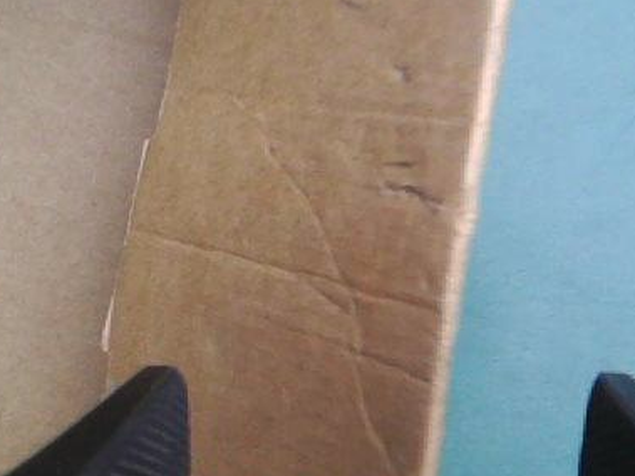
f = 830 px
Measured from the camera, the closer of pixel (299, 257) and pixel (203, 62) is pixel (299, 257).
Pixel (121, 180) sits 26.0 centimeters from the camera.
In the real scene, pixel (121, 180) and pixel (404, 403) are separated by 13.9 centimeters, point to point.
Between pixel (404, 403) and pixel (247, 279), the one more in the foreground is pixel (404, 403).
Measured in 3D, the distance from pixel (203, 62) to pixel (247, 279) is 6.0 centimeters.
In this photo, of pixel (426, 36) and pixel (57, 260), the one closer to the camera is pixel (426, 36).
